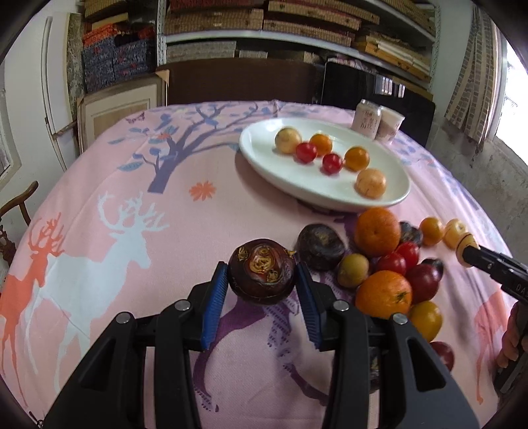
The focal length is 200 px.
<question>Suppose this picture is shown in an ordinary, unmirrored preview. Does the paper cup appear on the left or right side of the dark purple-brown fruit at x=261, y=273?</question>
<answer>Right.</answer>
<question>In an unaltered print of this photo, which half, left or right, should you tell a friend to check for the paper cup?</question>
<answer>Right.</answer>
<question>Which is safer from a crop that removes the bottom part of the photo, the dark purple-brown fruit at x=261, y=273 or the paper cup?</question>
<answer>The paper cup.</answer>
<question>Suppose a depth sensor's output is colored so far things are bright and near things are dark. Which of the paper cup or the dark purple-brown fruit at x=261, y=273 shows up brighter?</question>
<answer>The paper cup.</answer>
